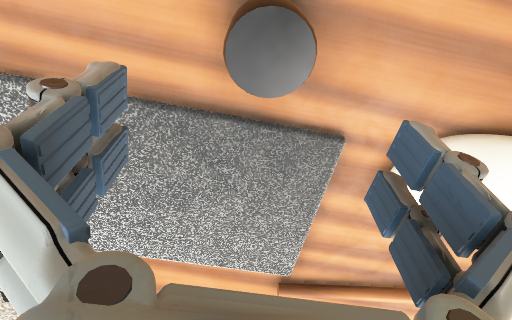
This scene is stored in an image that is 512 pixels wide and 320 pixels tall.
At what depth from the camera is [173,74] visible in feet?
0.952

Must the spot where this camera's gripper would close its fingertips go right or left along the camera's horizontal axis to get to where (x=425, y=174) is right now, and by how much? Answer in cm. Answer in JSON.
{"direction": "right", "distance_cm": 6.5}

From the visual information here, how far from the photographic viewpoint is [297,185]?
34.5 cm

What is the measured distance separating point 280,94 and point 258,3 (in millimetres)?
66

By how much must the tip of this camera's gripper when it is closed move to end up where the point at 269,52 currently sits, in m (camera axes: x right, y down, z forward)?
(0.008, -0.069, 0.082)

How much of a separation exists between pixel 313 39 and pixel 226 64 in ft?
0.214

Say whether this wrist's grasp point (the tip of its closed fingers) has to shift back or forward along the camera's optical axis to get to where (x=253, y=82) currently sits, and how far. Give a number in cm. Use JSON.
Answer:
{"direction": "forward", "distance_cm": 9.4}

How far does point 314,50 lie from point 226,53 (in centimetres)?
6.4

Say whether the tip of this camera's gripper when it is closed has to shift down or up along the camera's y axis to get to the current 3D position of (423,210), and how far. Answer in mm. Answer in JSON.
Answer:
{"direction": "down", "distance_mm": 30}

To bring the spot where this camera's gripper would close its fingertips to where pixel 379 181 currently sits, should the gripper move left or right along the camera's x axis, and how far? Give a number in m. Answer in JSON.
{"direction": "right", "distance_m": 0.057}

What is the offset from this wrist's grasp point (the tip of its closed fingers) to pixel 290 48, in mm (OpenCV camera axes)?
(23, -71, 81)

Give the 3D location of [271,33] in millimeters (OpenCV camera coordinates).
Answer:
(11, -89, 224)

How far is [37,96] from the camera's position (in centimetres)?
9.5

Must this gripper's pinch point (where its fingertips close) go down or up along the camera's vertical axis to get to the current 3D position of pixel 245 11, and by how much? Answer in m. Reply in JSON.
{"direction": "up", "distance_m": 0.093}

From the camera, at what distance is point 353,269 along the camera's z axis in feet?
1.442

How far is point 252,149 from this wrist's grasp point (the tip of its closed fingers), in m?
0.171

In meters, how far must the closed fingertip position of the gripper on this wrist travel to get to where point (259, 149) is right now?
0.171

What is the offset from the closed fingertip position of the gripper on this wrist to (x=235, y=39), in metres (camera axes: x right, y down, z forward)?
(-0.017, -0.076, 0.077)

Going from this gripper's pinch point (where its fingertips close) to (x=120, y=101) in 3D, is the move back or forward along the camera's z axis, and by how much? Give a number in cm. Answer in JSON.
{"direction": "back", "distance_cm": 1.9}

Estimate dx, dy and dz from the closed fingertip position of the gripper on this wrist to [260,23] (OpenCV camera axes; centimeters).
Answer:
(0.1, -8.5, 7.1)
